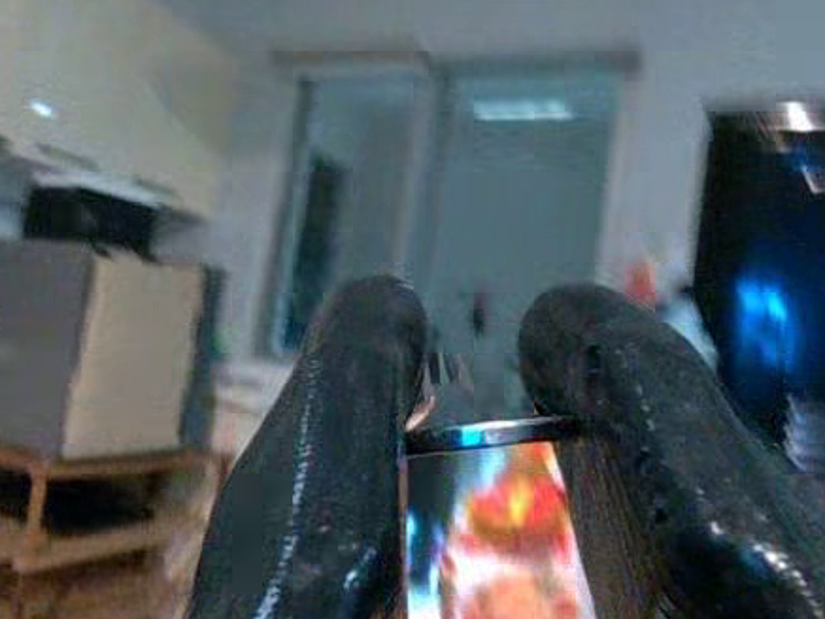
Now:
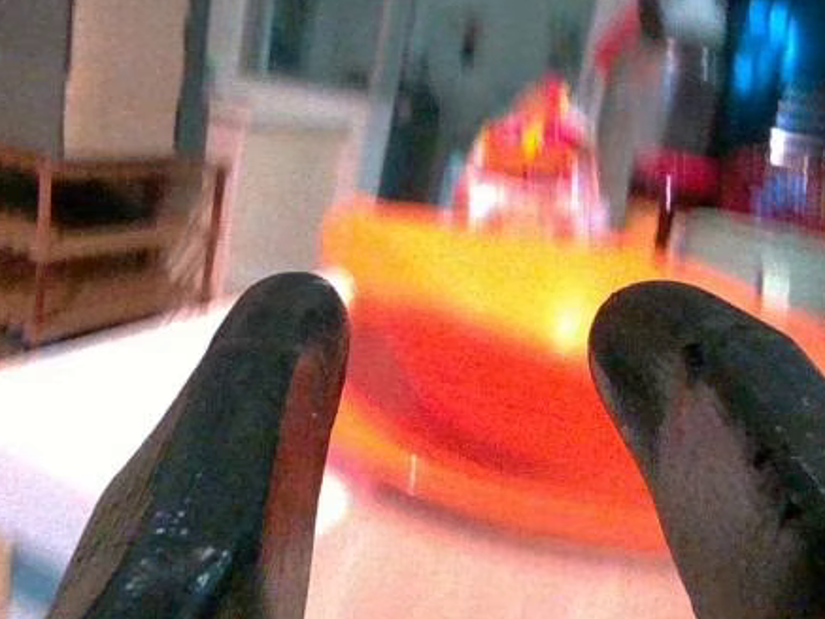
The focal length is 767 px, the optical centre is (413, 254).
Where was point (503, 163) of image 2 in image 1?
[491, 527]
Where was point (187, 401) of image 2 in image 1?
on the gripper
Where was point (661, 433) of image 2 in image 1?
on the gripper
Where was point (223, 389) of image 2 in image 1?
on the gripper
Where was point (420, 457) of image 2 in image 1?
out of view
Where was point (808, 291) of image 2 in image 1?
out of view
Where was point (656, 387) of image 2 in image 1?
on the gripper
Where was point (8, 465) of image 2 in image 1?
out of view
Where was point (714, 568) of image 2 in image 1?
on the gripper
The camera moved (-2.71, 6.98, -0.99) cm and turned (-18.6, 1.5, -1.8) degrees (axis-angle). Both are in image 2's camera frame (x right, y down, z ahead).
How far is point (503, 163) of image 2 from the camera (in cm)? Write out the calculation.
Same point in image 1: (491, 527)
Lens distortion: small
Without the rotation = (491, 527) rotated by (18.6, -1.5, 1.8) degrees = (462, 269)
Parallax in y = 269 - 163 = 106 px
Pixels from centre = 269 - 254 = 15 px
Depth = (focal length * move down - pixels from centre * move ahead) / parallax = (767 * 6.98 - 15 * (-0.99)) / 106 = (5353.66 - (-14.85)) / 106 = 5368.51 / 106 = 50.6 cm
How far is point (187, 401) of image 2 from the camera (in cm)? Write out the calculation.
Same point in image 1: it moves with the camera, so can't triangulate
Depth by eye: about 6.8 cm
